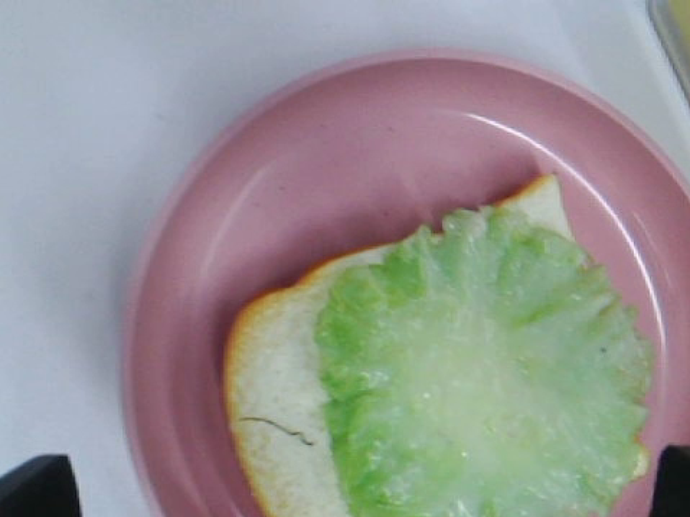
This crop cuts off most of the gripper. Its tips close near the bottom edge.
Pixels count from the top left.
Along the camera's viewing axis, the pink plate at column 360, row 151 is twenty-five centimetres out.
